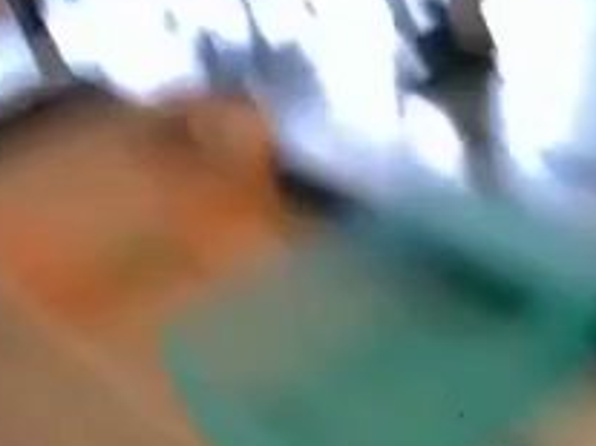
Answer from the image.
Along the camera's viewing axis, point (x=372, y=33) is 329.8 centimeters out.
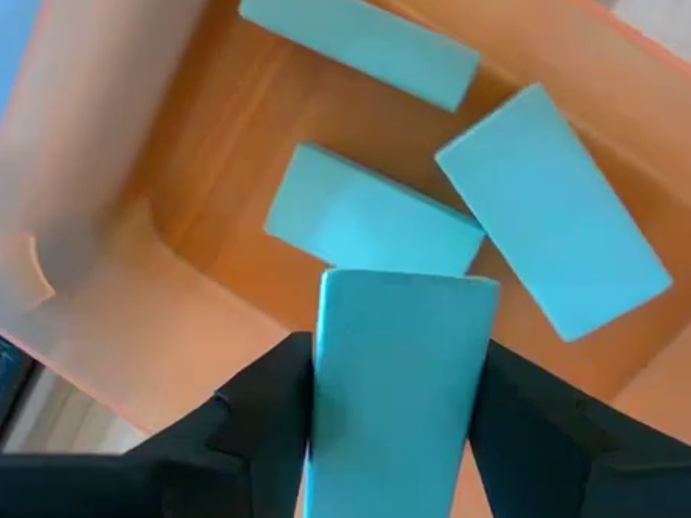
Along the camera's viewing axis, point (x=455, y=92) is 12.1 centimeters out.
